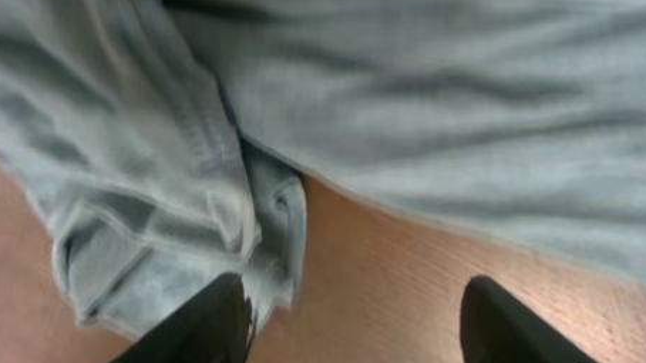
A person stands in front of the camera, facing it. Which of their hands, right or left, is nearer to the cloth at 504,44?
left
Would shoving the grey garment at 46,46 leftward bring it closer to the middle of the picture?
no
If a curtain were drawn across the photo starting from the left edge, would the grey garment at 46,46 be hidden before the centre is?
yes
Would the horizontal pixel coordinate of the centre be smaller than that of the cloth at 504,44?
yes
